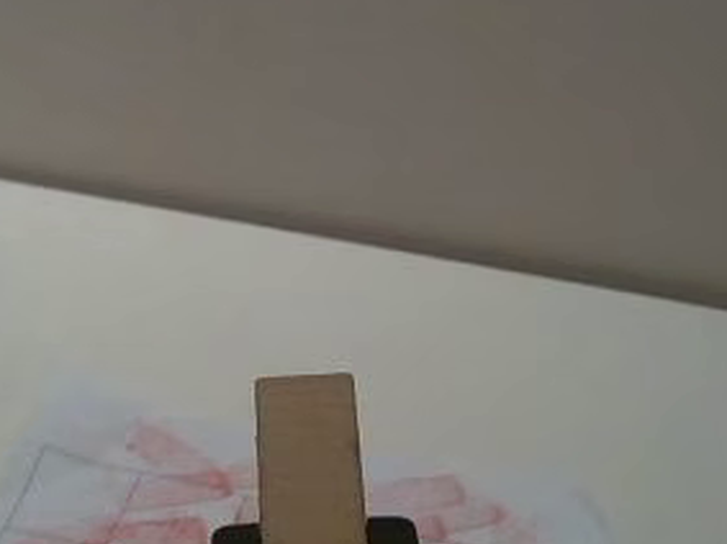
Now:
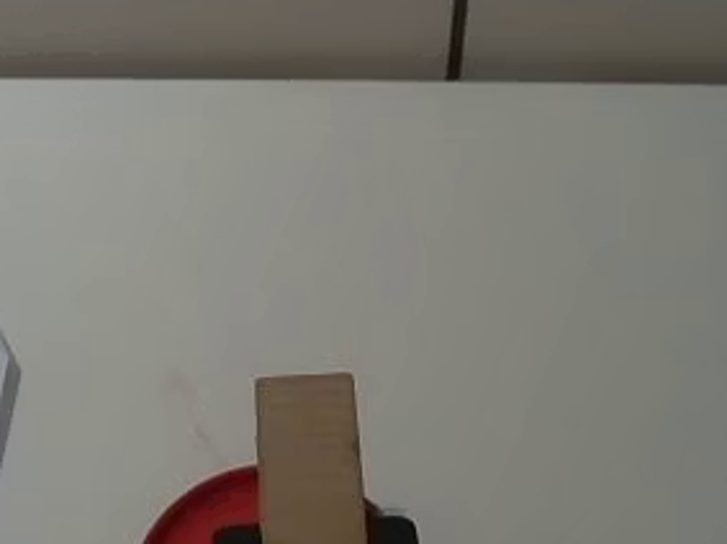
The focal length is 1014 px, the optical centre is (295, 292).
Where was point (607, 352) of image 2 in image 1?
out of view
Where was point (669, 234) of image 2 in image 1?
out of view
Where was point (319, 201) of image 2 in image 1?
out of view
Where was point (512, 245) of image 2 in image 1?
out of view
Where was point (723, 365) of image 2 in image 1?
out of view
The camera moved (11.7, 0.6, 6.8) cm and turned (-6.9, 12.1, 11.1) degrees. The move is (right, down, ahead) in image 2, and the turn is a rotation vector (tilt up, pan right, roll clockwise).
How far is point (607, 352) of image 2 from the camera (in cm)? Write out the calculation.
In image 1: out of view, so can't triangulate
Depth by eye ≈ 27.7 cm
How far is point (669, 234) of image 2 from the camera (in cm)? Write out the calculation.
In image 1: out of view, so can't triangulate
Depth by eye ≈ 30.0 cm
